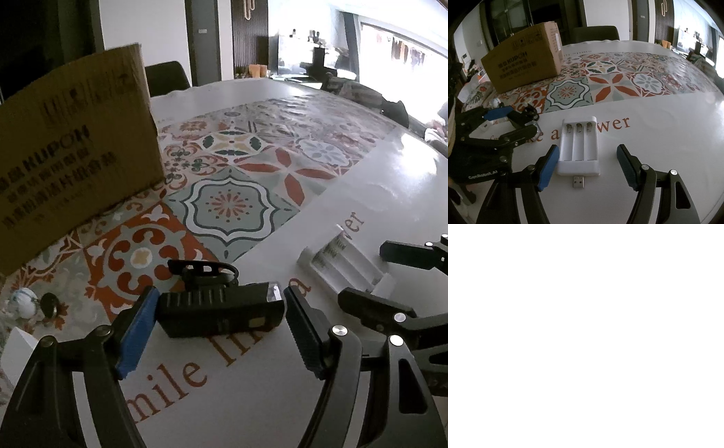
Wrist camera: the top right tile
From where the camera is, is point 572,191 the more distant one compared to point 614,36?
no
how far between the battery charger near 579,146 and point 511,138
8.0 cm
Depth reading at the battery charger near 579,146?
12.4 cm
Can you tell how far point 572,177 is from the camera?
10.7 cm
If I'm looking through this camera, how far away is point 523,60?
19.8 cm
Checking: how far is point 511,138 from my camera right now?
8.9 cm
